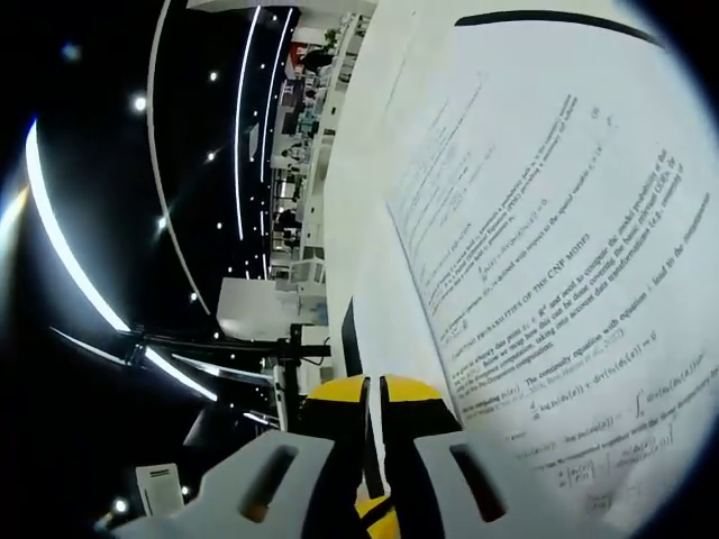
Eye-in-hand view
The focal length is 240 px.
(1) Camera-to-spot at [516, 143] range? A rough figure will do.
Solution: 76 mm
(2) Depth to the spot at [479, 173], please. A rough figure will do.
Solution: 100 mm
(3) How far is the spot at [415, 109] from me, looking through this camera? A rough figure will do.
Solution: 183 mm
(4) how far is the spot at [479, 173] from the spot at [415, 109] in real life
A rough figure will do.
Solution: 136 mm
(5) Does the gap between the lens and the spot at [264, 288] exceed 1700 mm? (yes/no)
Solution: Yes
